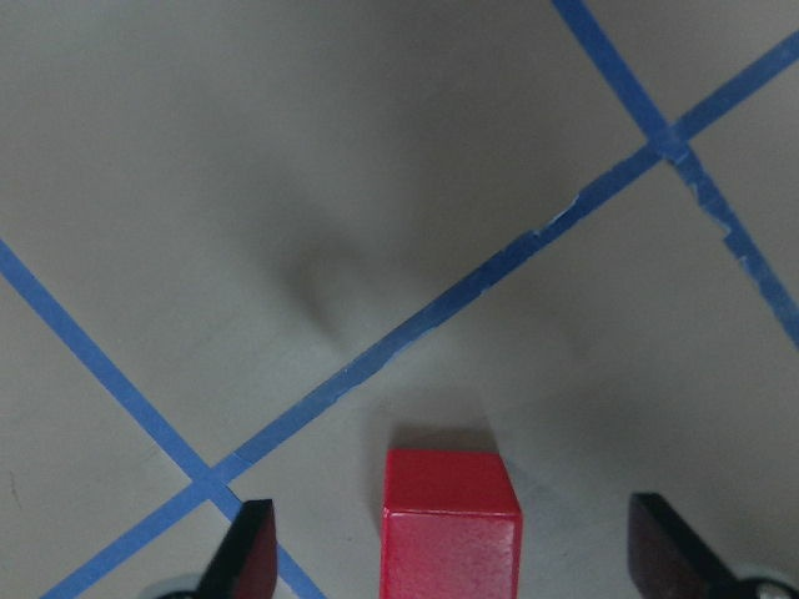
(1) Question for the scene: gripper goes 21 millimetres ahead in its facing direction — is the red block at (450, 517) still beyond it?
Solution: yes
